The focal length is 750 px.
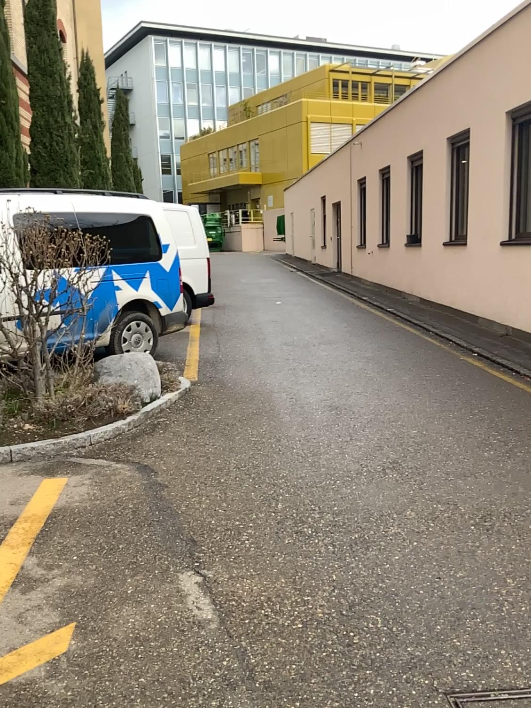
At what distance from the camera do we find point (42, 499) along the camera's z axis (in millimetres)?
4226

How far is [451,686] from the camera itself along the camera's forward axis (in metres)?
2.52

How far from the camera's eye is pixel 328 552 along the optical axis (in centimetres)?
355

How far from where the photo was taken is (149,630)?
113 inches

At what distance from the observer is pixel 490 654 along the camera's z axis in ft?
8.88

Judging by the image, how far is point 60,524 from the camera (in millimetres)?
3892

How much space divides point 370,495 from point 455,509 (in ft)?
1.58

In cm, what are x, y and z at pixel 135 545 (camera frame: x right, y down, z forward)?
(-63, 93, 363)

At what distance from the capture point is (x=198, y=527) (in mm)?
3836

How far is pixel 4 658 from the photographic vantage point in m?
2.16

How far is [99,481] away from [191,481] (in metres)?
0.56

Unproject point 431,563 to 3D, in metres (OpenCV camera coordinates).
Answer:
(0.77, 0.97, 3.43)

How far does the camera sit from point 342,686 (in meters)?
2.52

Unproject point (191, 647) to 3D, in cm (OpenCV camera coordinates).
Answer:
(-27, 109, 275)
